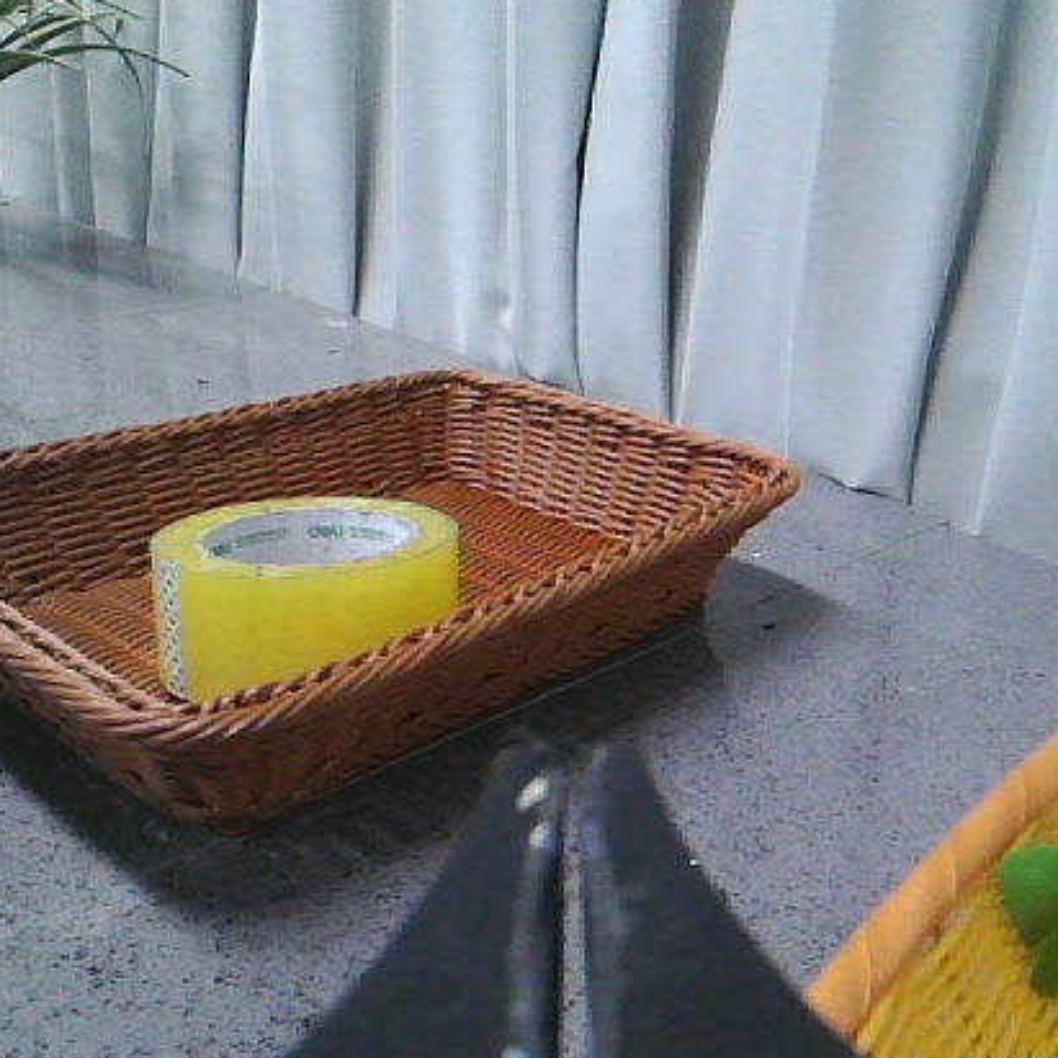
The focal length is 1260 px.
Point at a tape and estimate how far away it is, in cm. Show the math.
Location: (279, 585)
Edges: (157, 618), (455, 538)
Span in the image = sqrt((455 - 157)**2 + (618 - 538)**2) = 309 px
Physical span ~ 10.6 cm
Distance = focal length * physical span / span in the image = 1260 * 10.6 / 309 = 43.2 cm
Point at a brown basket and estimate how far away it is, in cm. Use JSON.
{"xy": [598, 513], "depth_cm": 63.5}
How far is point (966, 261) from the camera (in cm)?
69.4
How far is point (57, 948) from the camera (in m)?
0.35
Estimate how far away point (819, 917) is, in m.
0.39
